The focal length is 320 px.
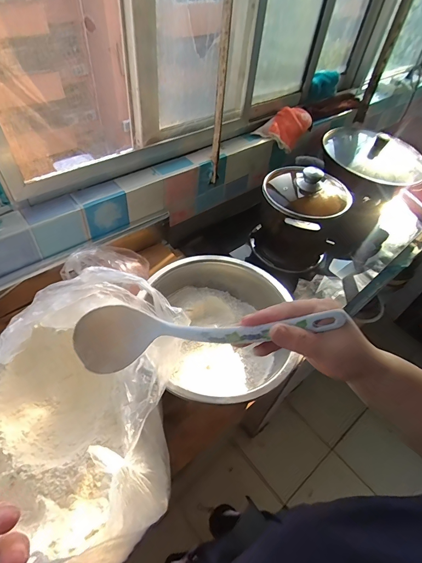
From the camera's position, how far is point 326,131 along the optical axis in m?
1.097

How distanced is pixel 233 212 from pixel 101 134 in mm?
362

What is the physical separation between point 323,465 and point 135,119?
1.385 meters

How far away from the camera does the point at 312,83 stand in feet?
3.405

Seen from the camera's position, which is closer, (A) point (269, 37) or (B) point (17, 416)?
(B) point (17, 416)

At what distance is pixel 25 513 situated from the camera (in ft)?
1.391

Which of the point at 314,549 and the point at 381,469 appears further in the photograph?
the point at 381,469

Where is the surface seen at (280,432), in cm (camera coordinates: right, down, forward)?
(28.8, 62.7, 134.4)

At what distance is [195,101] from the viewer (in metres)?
0.760

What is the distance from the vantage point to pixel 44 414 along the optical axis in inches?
20.18

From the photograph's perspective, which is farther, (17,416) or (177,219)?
(177,219)

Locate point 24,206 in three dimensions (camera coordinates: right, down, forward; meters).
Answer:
(-0.360, -0.146, 0.627)

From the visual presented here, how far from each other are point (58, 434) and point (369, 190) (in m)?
1.038

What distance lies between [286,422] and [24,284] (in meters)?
1.143

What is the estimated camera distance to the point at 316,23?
89.7 centimetres

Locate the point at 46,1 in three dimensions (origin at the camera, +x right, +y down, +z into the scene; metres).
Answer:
(-0.233, -0.395, 0.457)

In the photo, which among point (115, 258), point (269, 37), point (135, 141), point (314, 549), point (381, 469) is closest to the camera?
point (314, 549)

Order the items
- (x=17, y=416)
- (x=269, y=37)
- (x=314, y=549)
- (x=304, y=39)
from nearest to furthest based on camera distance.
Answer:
(x=314, y=549) → (x=17, y=416) → (x=269, y=37) → (x=304, y=39)

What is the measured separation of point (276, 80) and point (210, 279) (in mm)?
649

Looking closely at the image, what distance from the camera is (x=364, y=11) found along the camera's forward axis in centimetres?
108.5

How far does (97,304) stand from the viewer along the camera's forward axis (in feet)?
1.712

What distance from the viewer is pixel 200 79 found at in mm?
731

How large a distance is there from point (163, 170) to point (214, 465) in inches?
43.22
